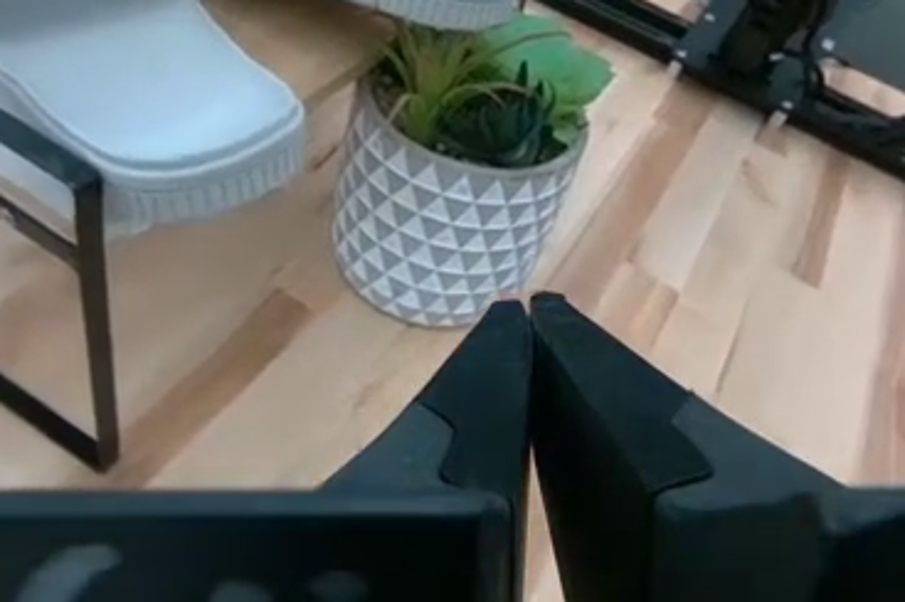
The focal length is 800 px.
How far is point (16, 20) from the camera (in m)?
0.312
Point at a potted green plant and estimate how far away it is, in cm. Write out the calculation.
Position in the image: (472, 99)
Edge pixels: (350, 118), (561, 202)
Size in the image = sqrt((561 - 350)^2 + (202 - 118)^2) = 227 px
Actual size ≈ 12.2 cm
Distance = focal length * actual size / size in the image = 800 * 12.2 / 227 = 43.0 cm
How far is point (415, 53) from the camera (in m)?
0.391
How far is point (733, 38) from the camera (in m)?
0.755
